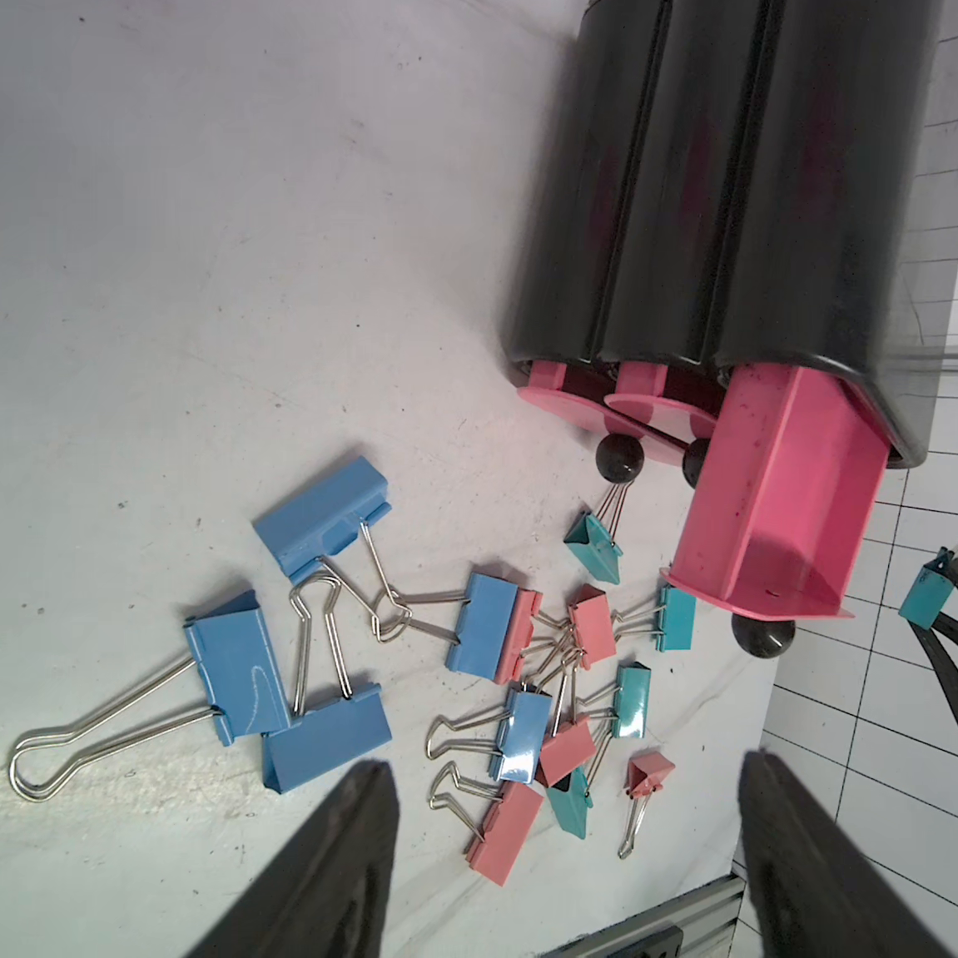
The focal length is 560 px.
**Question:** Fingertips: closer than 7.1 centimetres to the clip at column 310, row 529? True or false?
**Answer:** False

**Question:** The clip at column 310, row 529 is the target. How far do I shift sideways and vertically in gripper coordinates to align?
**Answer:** Left: 9.5 centimetres, down: 3.8 centimetres

